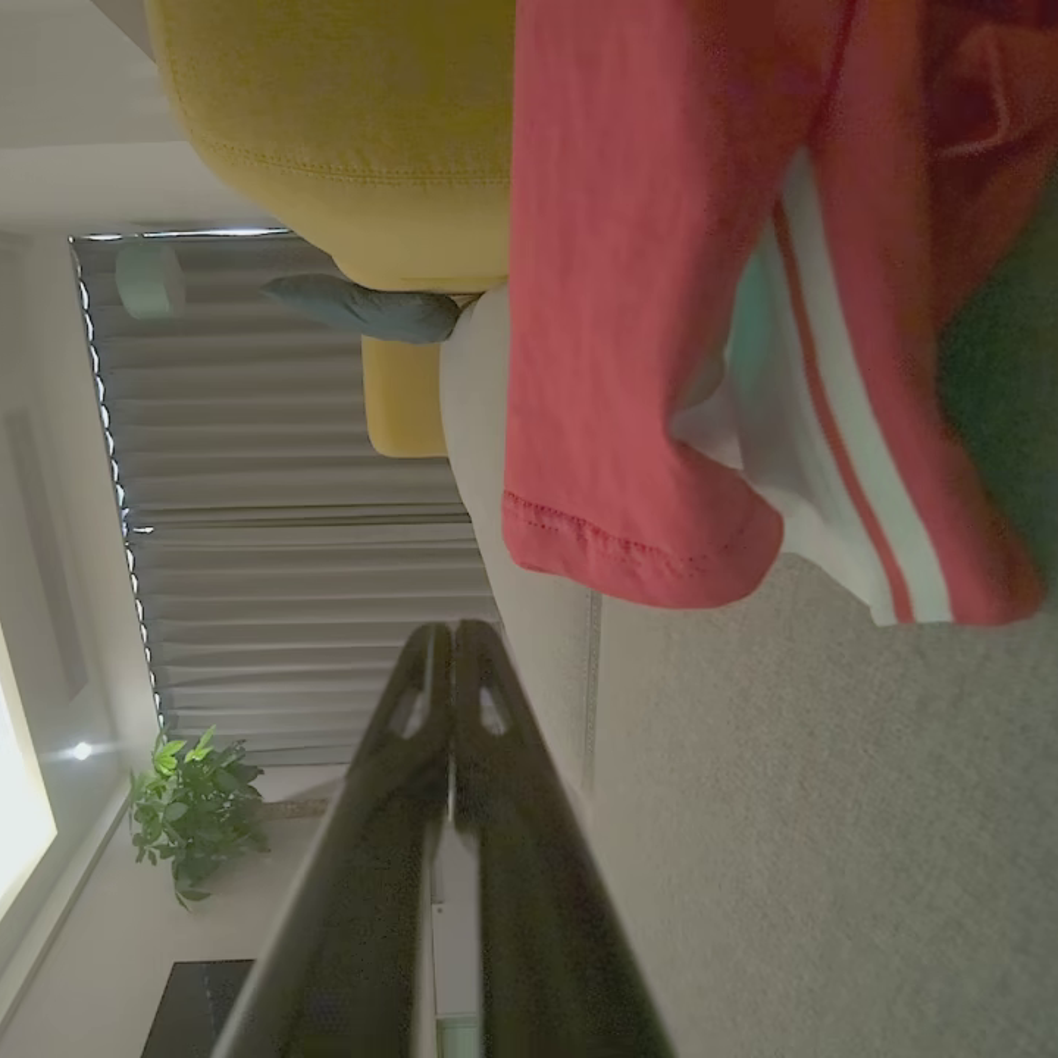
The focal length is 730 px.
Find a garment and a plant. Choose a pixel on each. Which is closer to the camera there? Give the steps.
Garment: pixel (788, 144), depth ~ 11.3 cm
Plant: pixel (193, 795), depth ~ 362.0 cm
Depths: 11.3 < 362.0
Answer: garment
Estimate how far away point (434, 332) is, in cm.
199.2
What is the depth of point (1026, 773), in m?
0.138
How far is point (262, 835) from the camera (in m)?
3.887
